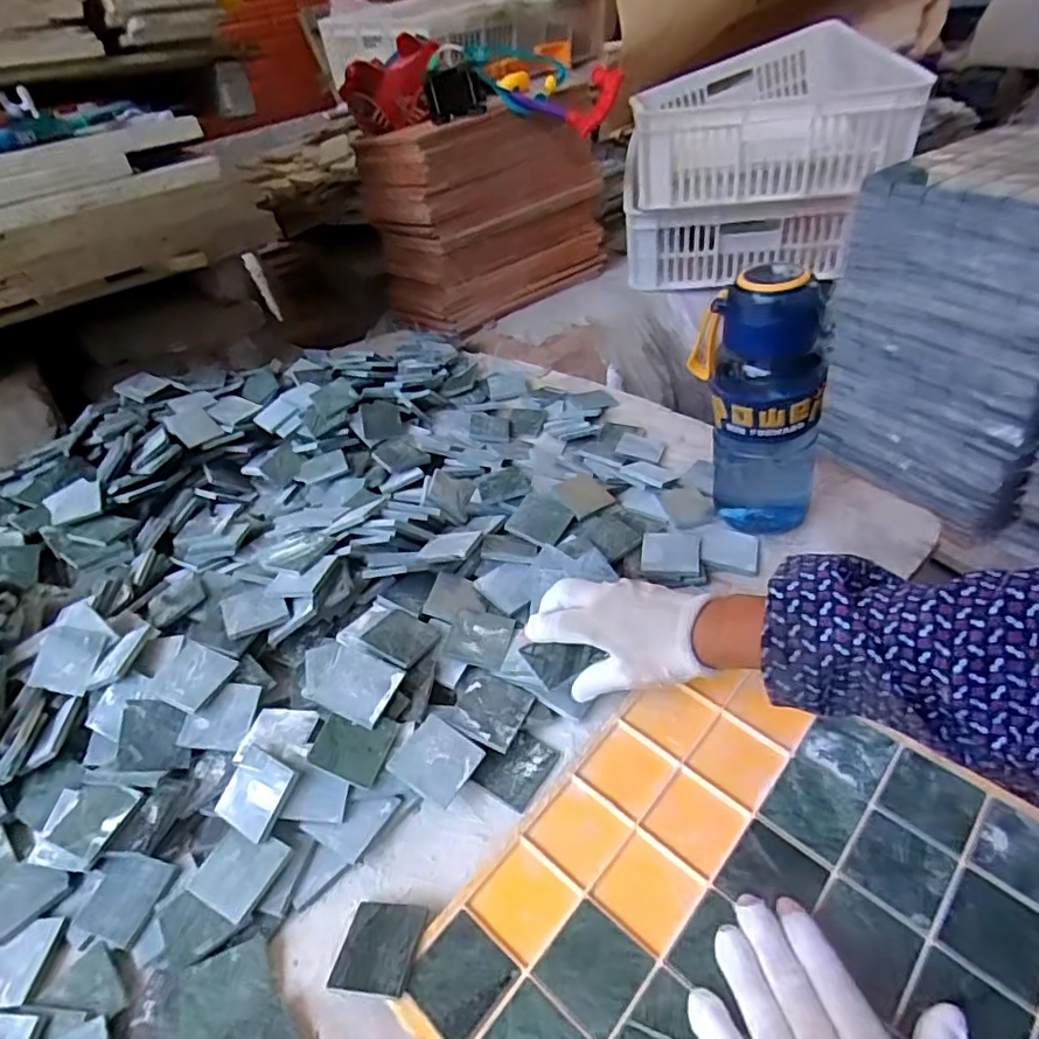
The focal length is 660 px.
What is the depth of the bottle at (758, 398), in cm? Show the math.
Opposite edges: (756, 265), (756, 533)
Physical span ≈ 22.5 cm
Apparent span = 533 − 265 = 268 px
Depth = focal length × physical span ÷ apparent span = 660 × 22.5 ÷ 268 = 55.4 cm
